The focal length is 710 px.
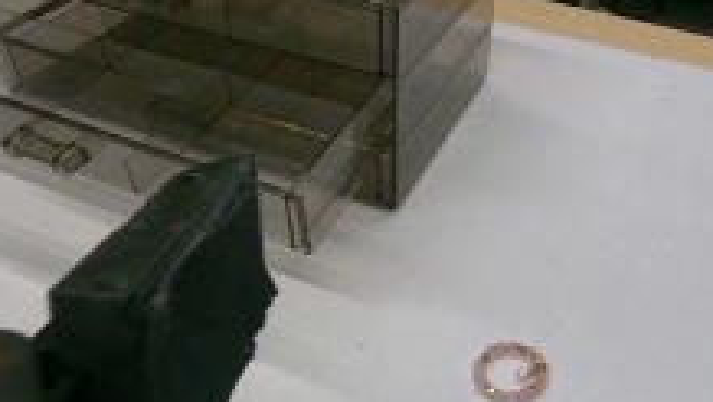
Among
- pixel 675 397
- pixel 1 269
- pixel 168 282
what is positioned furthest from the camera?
pixel 1 269

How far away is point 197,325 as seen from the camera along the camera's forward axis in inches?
3.06

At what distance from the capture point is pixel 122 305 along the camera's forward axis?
0.219ft

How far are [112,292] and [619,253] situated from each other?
10.91 inches

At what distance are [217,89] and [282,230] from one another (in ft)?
0.326

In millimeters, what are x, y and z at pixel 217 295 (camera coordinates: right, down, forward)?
(-15, 10, 82)

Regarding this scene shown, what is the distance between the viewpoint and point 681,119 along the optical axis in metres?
0.384

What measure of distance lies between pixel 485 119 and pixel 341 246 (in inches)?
4.87

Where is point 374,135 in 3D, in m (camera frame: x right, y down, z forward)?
(0.008, -0.028, 0.302)

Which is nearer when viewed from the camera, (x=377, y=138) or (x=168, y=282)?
(x=168, y=282)

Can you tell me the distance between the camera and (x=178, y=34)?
1.065 ft

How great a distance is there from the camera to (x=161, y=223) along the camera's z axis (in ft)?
0.262

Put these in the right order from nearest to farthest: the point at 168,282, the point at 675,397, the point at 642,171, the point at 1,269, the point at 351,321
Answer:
the point at 168,282 → the point at 675,397 → the point at 351,321 → the point at 1,269 → the point at 642,171

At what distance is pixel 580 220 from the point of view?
0.323 metres

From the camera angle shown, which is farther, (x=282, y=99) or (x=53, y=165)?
(x=282, y=99)

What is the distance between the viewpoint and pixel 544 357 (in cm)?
26.6

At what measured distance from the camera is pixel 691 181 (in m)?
0.342

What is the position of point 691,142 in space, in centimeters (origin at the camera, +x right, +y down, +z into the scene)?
(18.3, -3.2, 36.8)

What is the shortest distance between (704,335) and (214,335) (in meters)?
0.247

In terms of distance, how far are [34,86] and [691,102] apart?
0.366m

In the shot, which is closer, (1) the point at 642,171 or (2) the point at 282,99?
(2) the point at 282,99

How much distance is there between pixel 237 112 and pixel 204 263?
263mm

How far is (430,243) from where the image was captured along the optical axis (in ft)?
1.036
